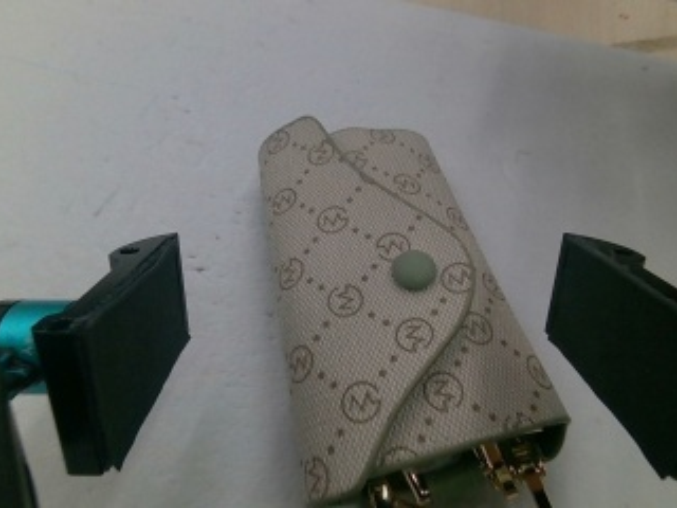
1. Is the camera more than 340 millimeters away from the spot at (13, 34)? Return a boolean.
false
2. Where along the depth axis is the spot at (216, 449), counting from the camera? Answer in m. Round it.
0.11 meters or so.
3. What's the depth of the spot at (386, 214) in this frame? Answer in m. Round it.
It's about 0.12 meters away.
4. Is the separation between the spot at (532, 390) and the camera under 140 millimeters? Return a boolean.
true
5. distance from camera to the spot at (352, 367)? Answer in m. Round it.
The camera is 0.10 meters from the spot at (352, 367).
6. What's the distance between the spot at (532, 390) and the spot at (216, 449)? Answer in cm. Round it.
Looks like 8 centimeters.
